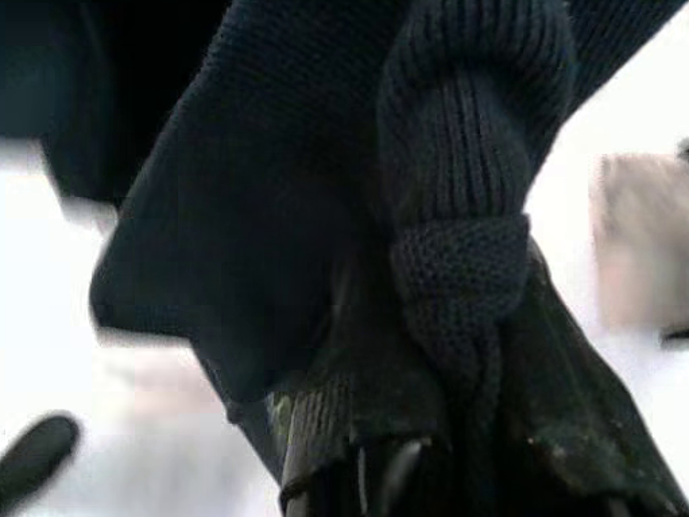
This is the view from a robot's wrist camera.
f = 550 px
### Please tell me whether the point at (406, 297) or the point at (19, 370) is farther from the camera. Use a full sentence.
Between the point at (406, 297) and the point at (19, 370), the one lying at greater depth is the point at (19, 370).

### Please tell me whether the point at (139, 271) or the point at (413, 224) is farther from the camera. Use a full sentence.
Between the point at (139, 271) and the point at (413, 224), the one lying at greater depth is the point at (139, 271).

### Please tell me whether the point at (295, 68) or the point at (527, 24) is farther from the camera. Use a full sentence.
Between the point at (295, 68) and the point at (527, 24), the one lying at greater depth is the point at (295, 68).

